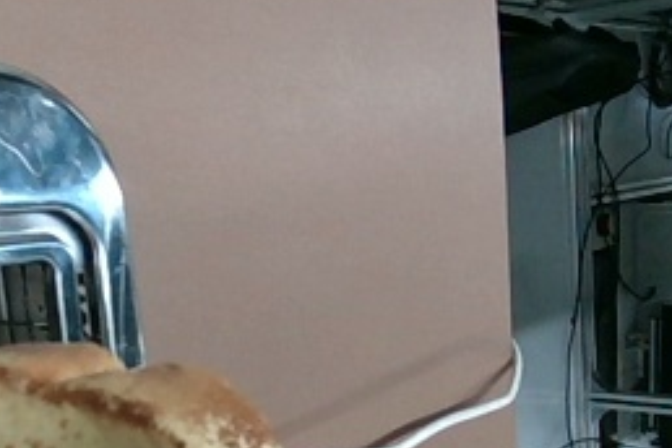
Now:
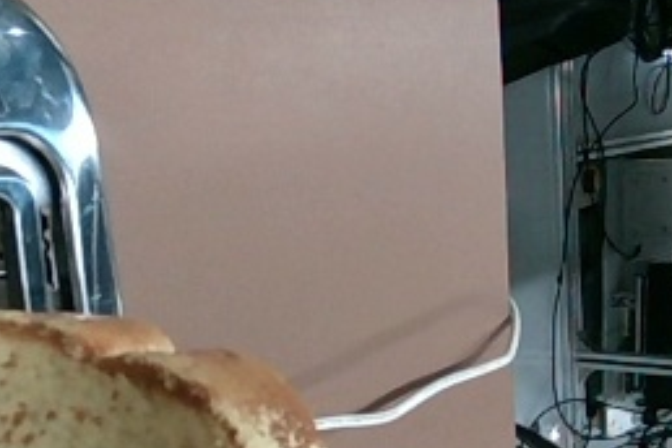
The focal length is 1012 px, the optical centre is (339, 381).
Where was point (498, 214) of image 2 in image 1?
[501, 262]
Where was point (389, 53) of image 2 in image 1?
[396, 113]
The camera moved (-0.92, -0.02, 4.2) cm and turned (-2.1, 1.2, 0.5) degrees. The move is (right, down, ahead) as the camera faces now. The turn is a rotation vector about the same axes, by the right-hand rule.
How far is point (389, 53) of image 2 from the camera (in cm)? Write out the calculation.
Match in image 1: (396, 113)
Lens distortion: small
Corrected for the turn = (396, 113) rotated by (2.1, -1.2, -0.5) degrees = (373, 73)
Parallax in y = 73 - 53 = 20 px
Pixels from centre = 73 - 381 = -308 px
Depth = (focal length * move down - pixels from centre * move ahead) / parallax = (1012 * (-0.02) - (-308) * 4.2) / 20 = (-20.24 - (-1293.6)) / 20 = 1273.36 / 20 = 63.7 cm
